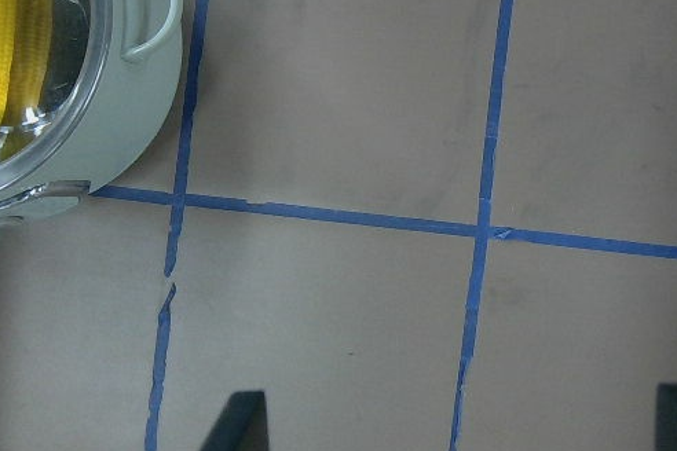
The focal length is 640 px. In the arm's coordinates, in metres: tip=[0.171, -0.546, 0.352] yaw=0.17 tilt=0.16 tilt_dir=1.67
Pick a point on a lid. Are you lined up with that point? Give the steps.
Lid: at (36, 43)
Where the gripper would land: (425, 271)
Error right in the image ≈ -0.279 m
Error up in the image ≈ 0.176 m
Image right, in the arm's axes = (cos(yaw), sin(yaw)) = (cos(0.17), sin(0.17)) = (0.986, 0.169)
Image up, in the arm's axes = (-sin(yaw), cos(yaw)) = (-0.169, 0.986)
Move = error right × image right + error up × image up = -0.279 × (0.986, 0.169) + 0.176 × (-0.169, 0.986) = (-0.305, 0.126) m
Goal = tip + move = (0.171, -0.546) + (-0.305, 0.126) = (-0.134, -0.420) m
Distance to move = √((-0.305)² + 0.126²) = 0.330 m
Lined up (within 0.02 m)? 0.330 ≥ 0.02, so no
